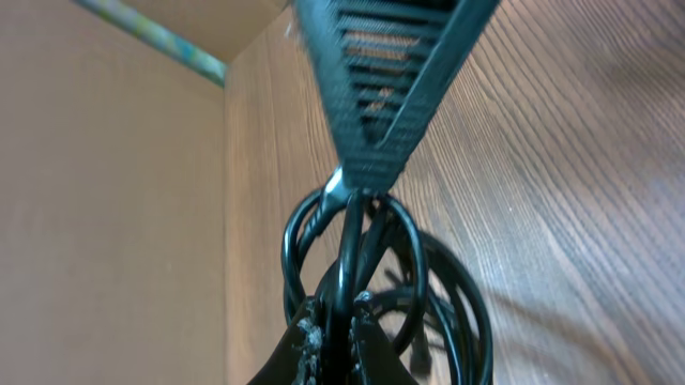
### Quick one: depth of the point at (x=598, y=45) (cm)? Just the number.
35.6

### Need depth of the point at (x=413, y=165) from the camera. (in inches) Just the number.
18.1

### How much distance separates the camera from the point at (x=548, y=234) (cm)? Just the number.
34.1

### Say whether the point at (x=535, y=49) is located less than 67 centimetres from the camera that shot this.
yes

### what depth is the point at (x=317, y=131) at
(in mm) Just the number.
604

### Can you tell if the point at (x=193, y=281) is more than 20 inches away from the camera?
yes

